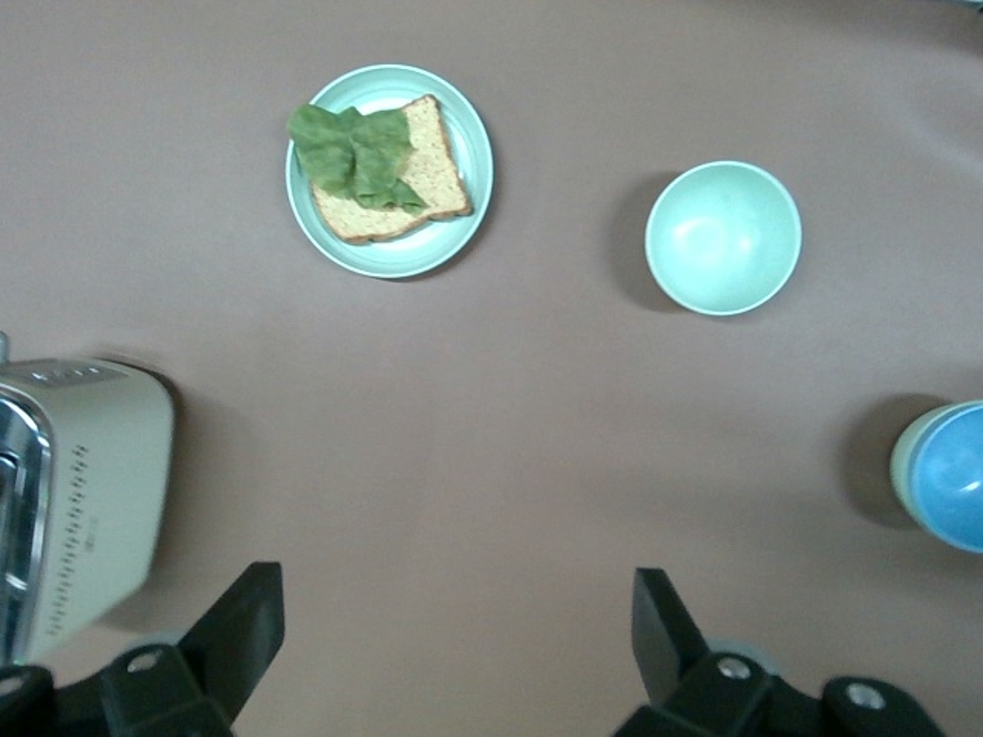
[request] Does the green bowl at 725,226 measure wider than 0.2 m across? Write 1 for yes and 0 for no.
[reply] 0
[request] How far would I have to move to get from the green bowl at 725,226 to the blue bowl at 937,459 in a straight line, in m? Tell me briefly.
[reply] 0.30 m or so.
